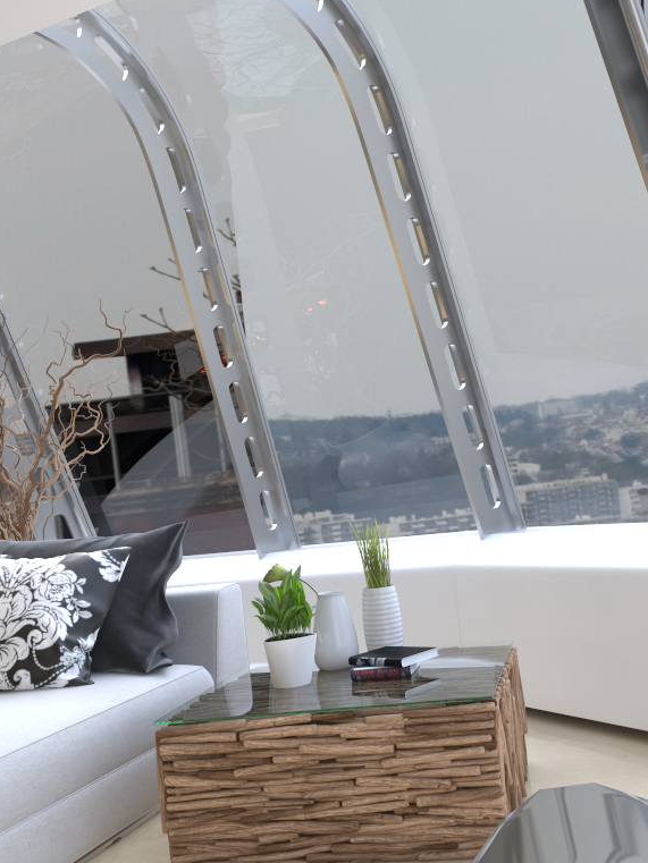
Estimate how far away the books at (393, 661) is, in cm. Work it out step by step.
Edges: (348, 660), (437, 655)
Real size ≈ 27.9 cm
Apparent size = sqrt((437 - 348)^2 + (660 - 655)^2) = 89 px
Focal length ≈ 1010 px
Depth = focal length * real size / apparent size = 1010 * 27.9 / 89 = 316.6 cm
